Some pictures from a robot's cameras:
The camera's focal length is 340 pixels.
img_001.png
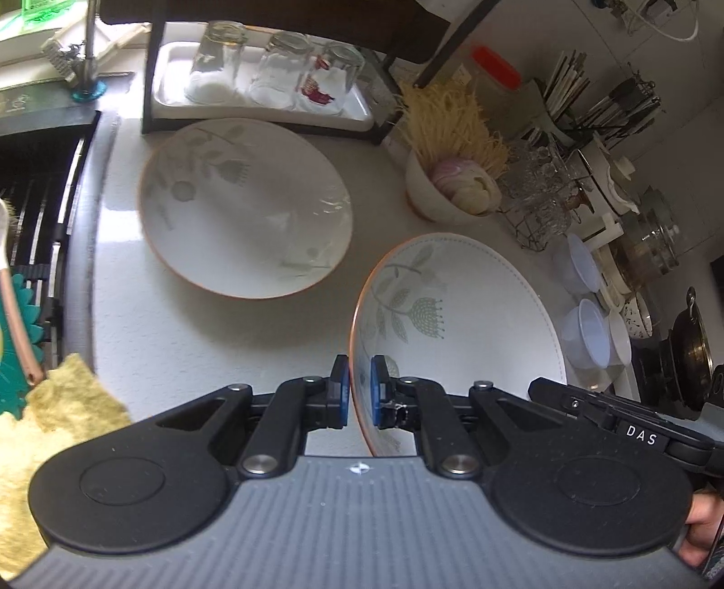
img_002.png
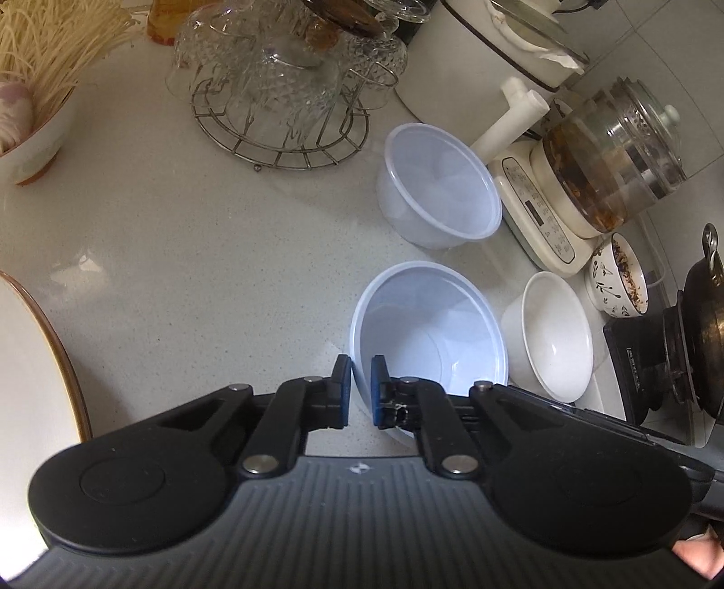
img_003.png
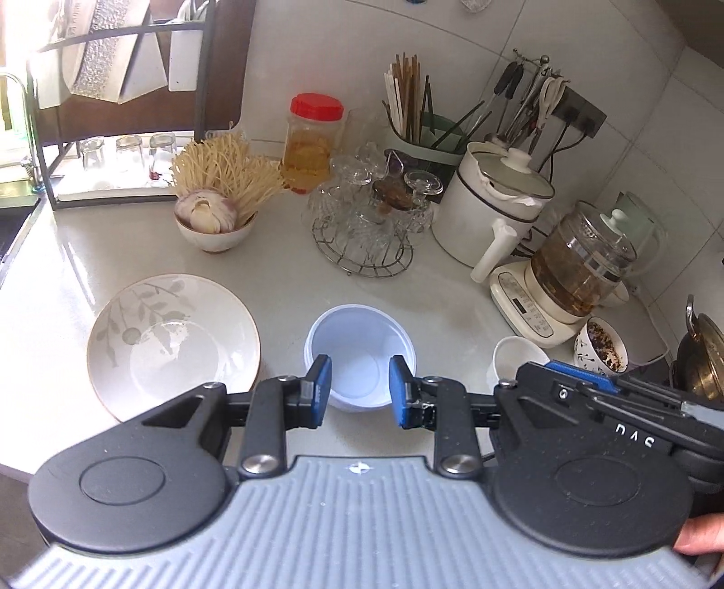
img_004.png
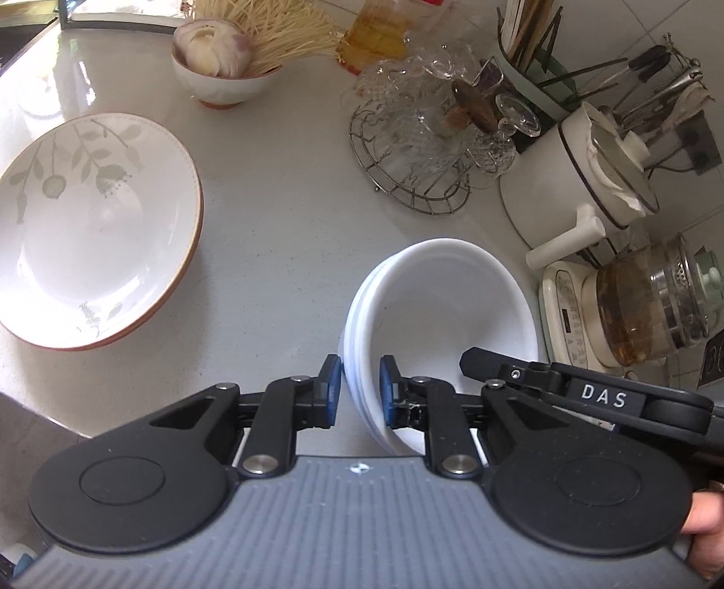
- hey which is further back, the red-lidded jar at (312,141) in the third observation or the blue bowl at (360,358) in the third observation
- the red-lidded jar
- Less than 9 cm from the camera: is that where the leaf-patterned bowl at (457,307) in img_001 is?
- no
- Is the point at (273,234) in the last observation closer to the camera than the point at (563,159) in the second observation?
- yes
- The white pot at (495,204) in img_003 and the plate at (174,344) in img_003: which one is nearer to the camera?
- the plate
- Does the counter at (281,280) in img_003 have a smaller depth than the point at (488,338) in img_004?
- no
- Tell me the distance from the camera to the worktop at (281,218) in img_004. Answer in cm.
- 28.9 cm
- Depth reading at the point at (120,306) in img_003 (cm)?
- 30.2 cm
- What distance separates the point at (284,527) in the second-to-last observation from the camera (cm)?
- 4.3 cm
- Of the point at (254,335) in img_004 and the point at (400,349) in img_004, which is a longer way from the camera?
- the point at (254,335) in img_004
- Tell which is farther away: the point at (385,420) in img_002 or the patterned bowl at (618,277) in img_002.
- the patterned bowl at (618,277) in img_002
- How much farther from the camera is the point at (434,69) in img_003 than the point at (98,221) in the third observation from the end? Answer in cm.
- 38.2 cm
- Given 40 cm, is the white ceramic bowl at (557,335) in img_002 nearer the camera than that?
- yes
